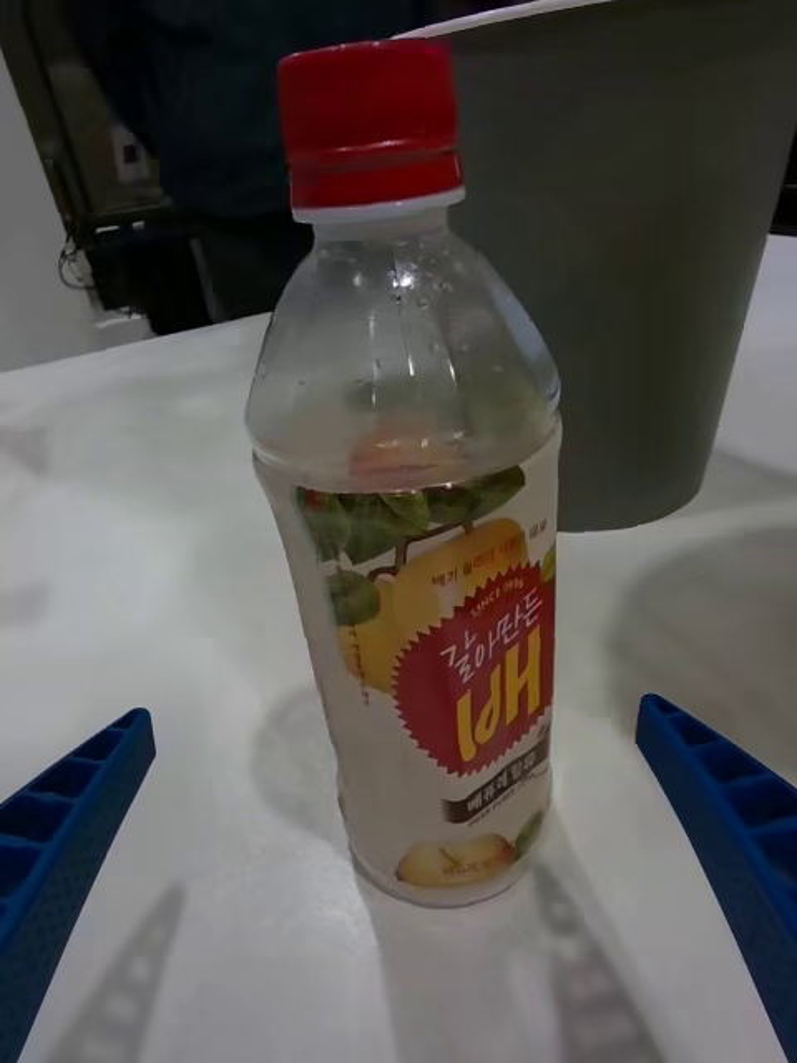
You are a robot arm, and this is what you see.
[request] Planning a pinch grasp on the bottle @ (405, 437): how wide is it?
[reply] Best guess: 6.1cm.
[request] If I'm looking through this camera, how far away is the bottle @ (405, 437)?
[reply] Roughly 11.6cm.
